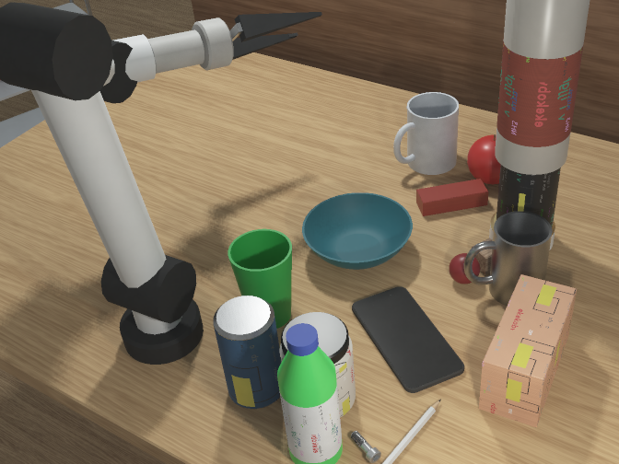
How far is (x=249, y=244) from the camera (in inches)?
39.56

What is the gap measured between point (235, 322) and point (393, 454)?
217 mm

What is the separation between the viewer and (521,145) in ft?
3.16

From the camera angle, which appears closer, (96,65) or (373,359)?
(96,65)

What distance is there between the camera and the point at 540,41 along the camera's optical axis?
2.870ft

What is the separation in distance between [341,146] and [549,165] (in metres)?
0.42

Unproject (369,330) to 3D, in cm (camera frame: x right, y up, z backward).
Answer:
(7.4, -12.1, -99.4)

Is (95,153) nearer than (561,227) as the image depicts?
Yes

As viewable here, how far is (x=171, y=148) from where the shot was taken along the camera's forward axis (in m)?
1.36

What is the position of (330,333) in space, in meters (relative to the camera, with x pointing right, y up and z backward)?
(0.022, -0.108, -0.864)

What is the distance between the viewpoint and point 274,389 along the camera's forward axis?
91.7cm

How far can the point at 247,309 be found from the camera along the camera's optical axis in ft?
2.88

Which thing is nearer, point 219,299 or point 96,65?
point 96,65

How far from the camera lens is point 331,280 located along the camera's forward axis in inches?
42.59

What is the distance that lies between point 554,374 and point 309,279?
33.9cm

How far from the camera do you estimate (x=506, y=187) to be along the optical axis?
40.59 inches

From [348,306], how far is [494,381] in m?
0.24
